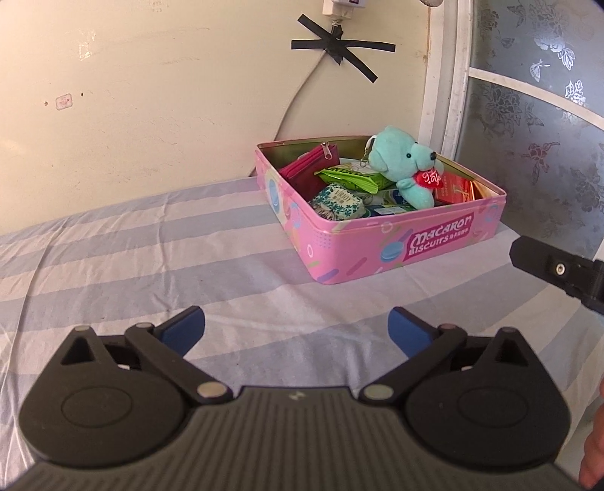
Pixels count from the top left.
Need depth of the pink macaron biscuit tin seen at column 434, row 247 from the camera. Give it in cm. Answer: 29.5 cm
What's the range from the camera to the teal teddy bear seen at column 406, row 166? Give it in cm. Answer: 30.9 cm
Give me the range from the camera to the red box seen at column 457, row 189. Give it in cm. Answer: 36.5 cm
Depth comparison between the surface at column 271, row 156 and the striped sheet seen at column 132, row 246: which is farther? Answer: the surface at column 271, row 156
